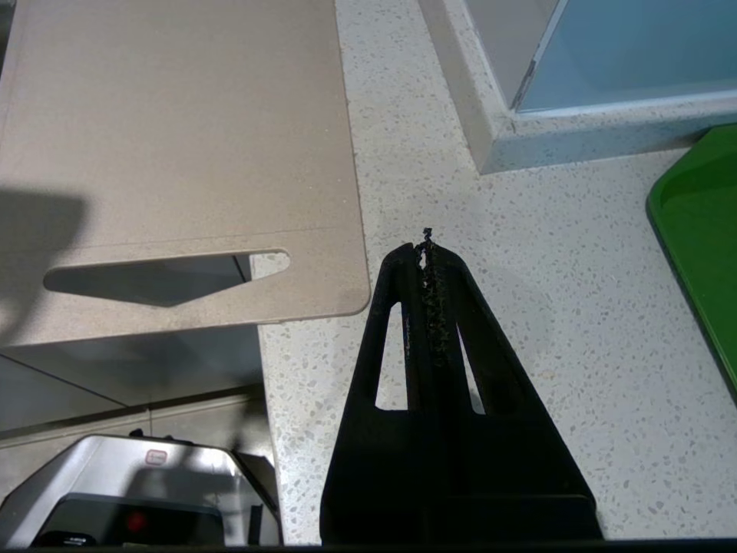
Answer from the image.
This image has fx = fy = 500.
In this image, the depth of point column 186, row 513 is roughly 80.1 cm.
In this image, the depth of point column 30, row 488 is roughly 80.0 cm.
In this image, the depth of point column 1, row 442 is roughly 108.1 cm.
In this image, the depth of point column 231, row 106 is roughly 35.5 cm.
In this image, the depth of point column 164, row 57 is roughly 36.9 cm.
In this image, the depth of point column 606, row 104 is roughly 32.8 cm.
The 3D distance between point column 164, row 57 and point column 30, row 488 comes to 78.0 cm.
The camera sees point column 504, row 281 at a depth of 31.8 cm.
